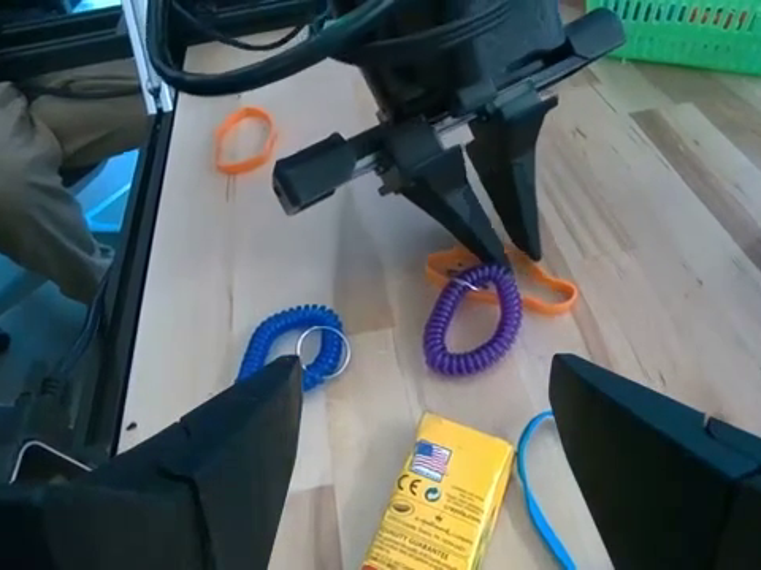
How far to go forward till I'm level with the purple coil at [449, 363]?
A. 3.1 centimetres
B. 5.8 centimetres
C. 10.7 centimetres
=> C. 10.7 centimetres
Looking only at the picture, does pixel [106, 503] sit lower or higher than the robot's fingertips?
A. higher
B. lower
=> B. lower
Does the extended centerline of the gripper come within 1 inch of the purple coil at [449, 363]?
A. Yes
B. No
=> B. No
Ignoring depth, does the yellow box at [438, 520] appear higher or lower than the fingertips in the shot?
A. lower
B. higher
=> A. lower
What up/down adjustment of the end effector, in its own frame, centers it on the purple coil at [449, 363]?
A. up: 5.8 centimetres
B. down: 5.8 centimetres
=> B. down: 5.8 centimetres
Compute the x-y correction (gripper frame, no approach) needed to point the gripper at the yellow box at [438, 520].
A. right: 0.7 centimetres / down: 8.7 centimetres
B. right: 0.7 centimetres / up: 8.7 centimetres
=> A. right: 0.7 centimetres / down: 8.7 centimetres
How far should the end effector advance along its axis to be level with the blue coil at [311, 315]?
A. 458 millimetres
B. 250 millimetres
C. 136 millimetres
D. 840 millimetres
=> C. 136 millimetres
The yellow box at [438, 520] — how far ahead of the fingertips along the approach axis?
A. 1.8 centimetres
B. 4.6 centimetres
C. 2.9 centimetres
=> B. 4.6 centimetres
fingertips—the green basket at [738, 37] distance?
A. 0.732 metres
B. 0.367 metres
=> B. 0.367 metres
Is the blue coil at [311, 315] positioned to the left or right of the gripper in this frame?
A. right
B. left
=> B. left
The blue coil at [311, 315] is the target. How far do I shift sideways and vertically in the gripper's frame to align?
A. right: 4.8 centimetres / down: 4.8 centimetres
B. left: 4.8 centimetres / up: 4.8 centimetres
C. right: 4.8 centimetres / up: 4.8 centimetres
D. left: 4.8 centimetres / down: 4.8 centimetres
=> D. left: 4.8 centimetres / down: 4.8 centimetres
